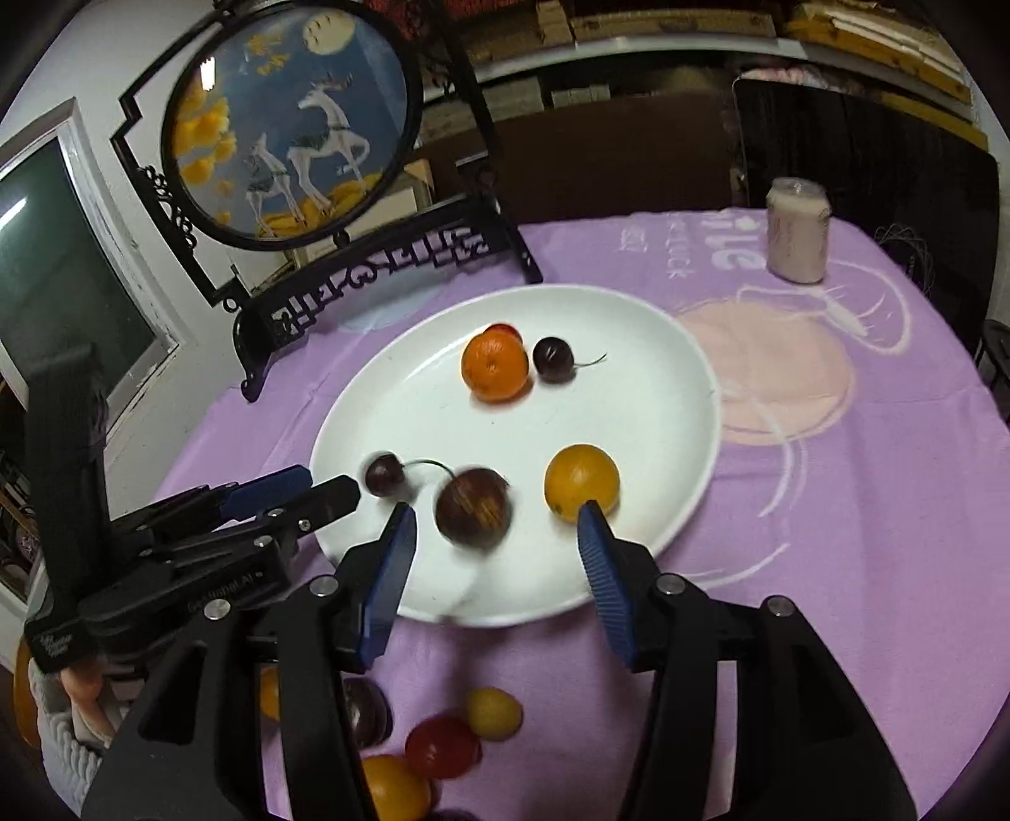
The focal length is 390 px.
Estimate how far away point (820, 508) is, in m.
0.146
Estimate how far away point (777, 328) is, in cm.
23.9
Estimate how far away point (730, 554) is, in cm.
15.4
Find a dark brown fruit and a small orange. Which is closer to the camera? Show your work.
Dark brown fruit: pixel (471, 506), depth ≈ 17.2 cm
Small orange: pixel (496, 363), depth ≈ 24.3 cm
Compare the depths: 17.2 < 24.3
Closer: dark brown fruit
